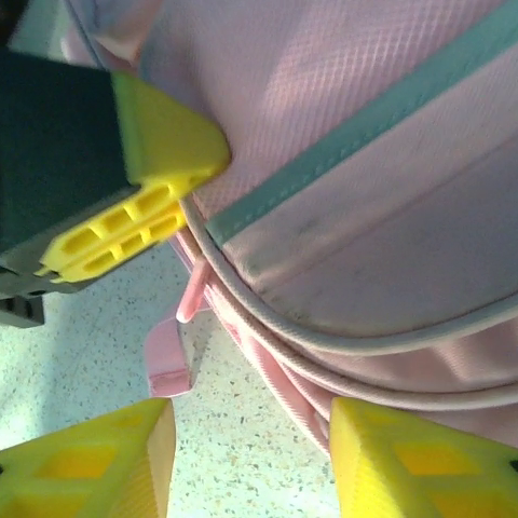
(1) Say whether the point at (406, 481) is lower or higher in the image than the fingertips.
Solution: lower
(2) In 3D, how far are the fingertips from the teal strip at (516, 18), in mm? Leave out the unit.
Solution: 105
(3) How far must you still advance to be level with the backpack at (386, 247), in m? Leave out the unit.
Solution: 0.031
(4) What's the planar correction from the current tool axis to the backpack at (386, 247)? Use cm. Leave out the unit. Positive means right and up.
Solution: 3.5, 2.8
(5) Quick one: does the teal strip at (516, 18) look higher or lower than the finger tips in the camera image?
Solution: higher
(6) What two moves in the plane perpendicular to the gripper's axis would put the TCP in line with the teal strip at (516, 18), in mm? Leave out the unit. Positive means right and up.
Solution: 57, 80
